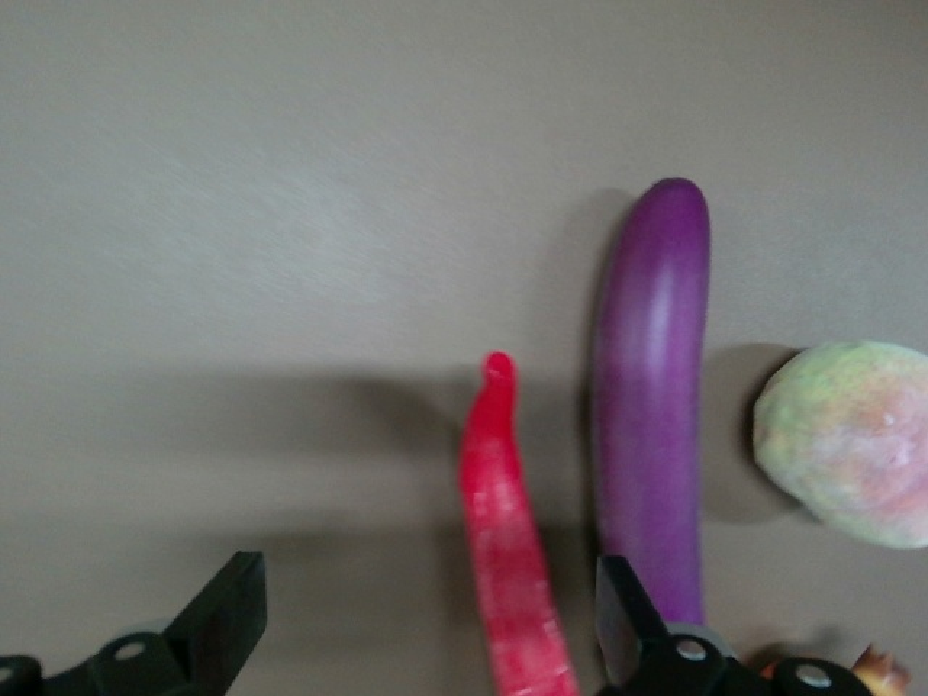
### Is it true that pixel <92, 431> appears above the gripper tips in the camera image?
yes

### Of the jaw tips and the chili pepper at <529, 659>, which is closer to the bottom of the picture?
the chili pepper at <529, 659>

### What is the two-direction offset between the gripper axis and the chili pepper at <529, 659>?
3.3 centimetres to the right, 5.3 centimetres down

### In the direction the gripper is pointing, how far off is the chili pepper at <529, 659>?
3.7 centimetres

